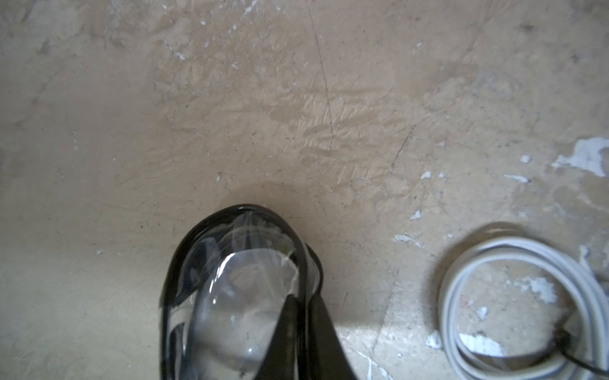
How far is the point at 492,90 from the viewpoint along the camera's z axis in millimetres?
106

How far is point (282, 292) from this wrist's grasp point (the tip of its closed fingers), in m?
0.017

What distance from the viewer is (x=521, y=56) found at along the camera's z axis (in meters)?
0.105

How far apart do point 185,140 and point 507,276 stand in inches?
7.32

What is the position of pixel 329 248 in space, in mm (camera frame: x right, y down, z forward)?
(15, 31, 116)

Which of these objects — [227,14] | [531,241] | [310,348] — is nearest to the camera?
[310,348]

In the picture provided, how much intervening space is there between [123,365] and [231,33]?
0.202 m

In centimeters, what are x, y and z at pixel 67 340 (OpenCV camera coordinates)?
(-15.4, 9.4, 13.9)

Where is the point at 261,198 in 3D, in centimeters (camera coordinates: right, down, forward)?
(-2.3, 0.6, 12.2)

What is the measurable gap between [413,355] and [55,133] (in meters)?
0.252

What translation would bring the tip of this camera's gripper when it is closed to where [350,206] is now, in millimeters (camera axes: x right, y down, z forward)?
(25, -41, 20)

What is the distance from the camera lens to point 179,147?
0.423ft

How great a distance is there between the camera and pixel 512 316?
0.342 feet

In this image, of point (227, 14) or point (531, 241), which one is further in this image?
point (227, 14)

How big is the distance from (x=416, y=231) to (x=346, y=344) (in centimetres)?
6.8

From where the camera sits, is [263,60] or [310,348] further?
[263,60]

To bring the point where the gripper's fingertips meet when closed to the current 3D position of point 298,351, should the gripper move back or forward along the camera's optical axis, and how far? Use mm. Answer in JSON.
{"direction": "back", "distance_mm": 25}

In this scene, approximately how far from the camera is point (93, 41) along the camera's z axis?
138 millimetres

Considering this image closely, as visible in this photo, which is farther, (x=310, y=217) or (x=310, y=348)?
(x=310, y=217)

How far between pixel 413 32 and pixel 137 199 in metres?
0.182

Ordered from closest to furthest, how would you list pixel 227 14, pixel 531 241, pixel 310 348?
pixel 310 348 → pixel 531 241 → pixel 227 14

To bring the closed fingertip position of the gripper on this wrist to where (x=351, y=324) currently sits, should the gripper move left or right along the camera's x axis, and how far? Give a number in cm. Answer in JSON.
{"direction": "right", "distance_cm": 2.6}

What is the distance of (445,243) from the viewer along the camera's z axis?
10.9 centimetres

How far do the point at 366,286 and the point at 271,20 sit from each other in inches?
5.84

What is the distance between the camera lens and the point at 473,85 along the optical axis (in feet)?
0.352

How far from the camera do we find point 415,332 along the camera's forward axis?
11.0 cm

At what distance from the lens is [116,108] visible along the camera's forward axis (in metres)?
0.135
